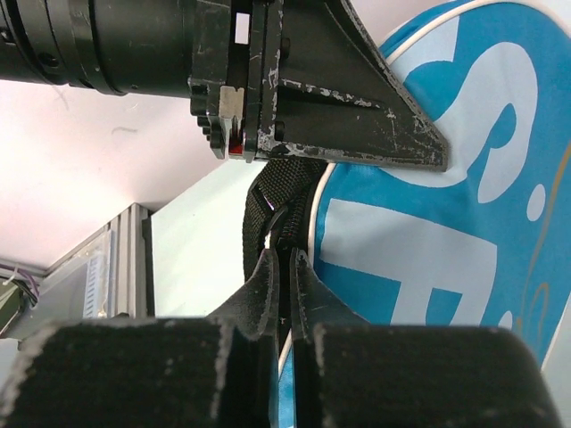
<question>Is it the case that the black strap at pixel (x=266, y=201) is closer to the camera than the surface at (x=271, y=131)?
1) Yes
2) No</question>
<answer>2) No</answer>
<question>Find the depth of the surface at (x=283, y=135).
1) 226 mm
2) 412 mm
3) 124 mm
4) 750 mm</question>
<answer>3) 124 mm</answer>
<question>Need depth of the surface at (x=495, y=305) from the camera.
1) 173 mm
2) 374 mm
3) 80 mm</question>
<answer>1) 173 mm</answer>
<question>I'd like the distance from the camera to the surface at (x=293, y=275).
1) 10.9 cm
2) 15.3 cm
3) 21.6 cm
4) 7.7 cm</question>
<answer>1) 10.9 cm</answer>
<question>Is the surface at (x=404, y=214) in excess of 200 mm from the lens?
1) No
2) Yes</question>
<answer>1) No</answer>
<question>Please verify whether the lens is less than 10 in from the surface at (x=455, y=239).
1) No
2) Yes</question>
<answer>2) Yes</answer>
